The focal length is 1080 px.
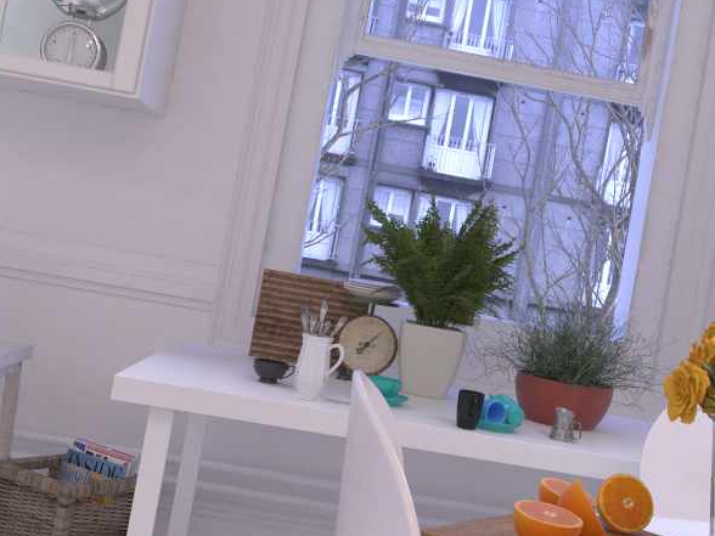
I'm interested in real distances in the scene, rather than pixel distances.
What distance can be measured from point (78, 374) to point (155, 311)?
0.29 m

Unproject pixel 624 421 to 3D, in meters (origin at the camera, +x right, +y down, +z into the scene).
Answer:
(0.71, 0.41, 2.86)

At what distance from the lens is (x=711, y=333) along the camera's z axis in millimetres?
1390

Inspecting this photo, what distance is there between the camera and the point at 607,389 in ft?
8.28

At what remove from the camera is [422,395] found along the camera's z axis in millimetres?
2668

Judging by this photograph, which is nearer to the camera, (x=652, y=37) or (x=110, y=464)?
(x=110, y=464)

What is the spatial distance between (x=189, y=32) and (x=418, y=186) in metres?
3.47

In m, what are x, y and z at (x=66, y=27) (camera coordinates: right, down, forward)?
(-0.75, -0.62, 2.82)

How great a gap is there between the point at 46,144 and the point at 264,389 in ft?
4.21

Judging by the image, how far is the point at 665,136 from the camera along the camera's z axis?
3256 mm

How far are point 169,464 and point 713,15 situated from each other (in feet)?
7.01

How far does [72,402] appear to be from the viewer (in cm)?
324

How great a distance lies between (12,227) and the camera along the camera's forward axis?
3.23 m

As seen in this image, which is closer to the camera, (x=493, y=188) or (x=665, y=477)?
(x=665, y=477)

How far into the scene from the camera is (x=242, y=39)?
10.5ft

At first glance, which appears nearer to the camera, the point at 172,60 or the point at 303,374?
the point at 303,374

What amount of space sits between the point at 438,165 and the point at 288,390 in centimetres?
431

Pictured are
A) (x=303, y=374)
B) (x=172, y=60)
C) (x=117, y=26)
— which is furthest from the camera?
(x=172, y=60)

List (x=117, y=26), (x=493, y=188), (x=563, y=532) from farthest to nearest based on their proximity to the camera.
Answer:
1. (x=493, y=188)
2. (x=117, y=26)
3. (x=563, y=532)

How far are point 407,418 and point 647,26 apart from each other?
68.2 inches

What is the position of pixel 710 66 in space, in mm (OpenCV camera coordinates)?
(1081, -618, 3214)

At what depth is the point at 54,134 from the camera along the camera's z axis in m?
3.22

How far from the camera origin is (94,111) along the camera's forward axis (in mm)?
3219
